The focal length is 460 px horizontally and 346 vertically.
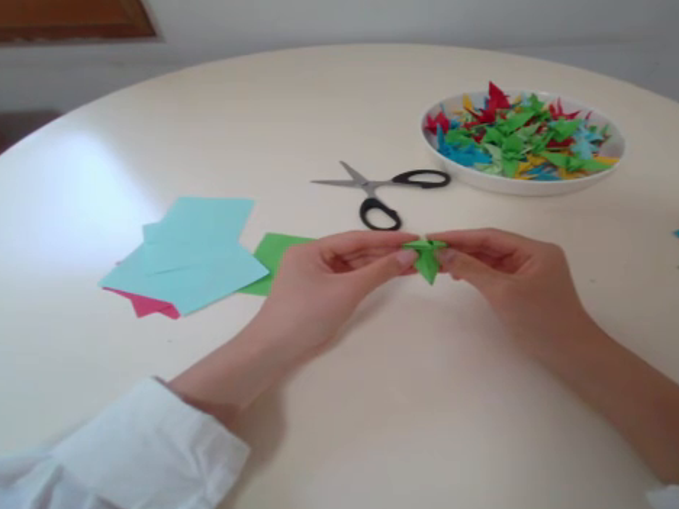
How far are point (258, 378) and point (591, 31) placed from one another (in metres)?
0.88

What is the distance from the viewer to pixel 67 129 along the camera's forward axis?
0.53 meters

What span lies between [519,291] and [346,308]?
0.10m

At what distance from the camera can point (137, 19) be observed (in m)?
0.60

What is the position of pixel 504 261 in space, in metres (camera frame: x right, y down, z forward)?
(0.109, 0.006, 0.297)

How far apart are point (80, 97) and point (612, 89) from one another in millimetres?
722

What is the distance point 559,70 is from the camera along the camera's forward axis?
0.56m

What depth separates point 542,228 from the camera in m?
0.38

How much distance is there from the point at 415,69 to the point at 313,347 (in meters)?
0.50

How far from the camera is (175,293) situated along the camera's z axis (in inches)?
14.01

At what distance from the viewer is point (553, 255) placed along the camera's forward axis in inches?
10.39

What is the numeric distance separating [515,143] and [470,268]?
198 mm

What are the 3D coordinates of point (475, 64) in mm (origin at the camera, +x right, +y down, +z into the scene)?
(178, -334, 566)

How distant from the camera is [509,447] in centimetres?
25.5

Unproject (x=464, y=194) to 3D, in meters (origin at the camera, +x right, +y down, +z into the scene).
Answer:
(0.115, -0.074, 0.409)

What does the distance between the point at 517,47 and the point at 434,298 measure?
2.220 feet

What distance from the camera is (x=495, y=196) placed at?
40.7 centimetres

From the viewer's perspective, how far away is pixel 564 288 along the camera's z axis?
0.26m
